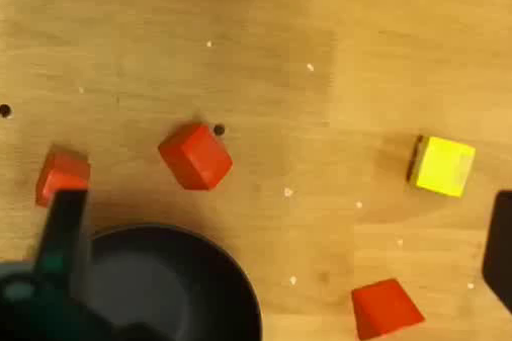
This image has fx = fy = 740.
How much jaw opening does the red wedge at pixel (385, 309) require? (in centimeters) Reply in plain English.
Edge to edge, the red wedge at pixel (385, 309) spans 4.7 centimeters.
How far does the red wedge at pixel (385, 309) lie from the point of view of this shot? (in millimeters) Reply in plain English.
From where the picture was taken, the red wedge at pixel (385, 309) is about 588 millimeters away.
